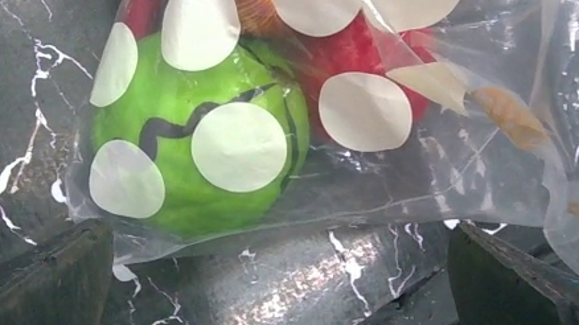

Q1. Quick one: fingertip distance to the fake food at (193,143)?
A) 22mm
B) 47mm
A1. B) 47mm

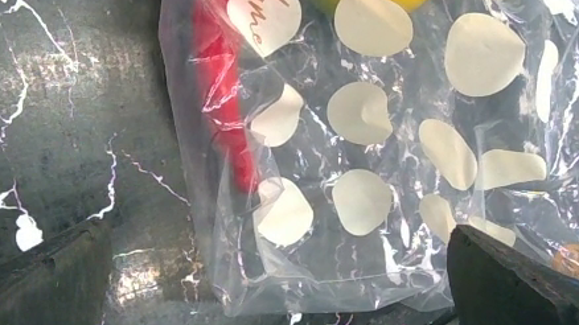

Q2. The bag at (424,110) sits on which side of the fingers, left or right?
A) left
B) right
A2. B) right

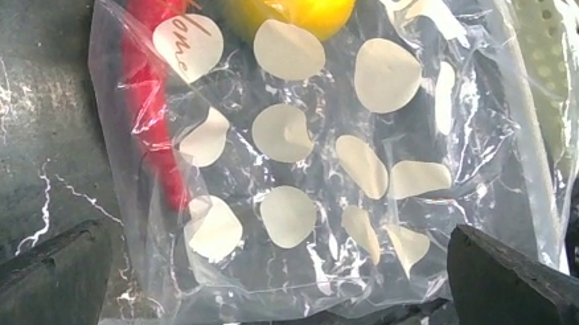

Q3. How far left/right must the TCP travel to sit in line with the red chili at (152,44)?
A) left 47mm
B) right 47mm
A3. A) left 47mm

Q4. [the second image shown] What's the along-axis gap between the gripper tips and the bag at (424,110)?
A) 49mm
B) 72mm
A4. B) 72mm

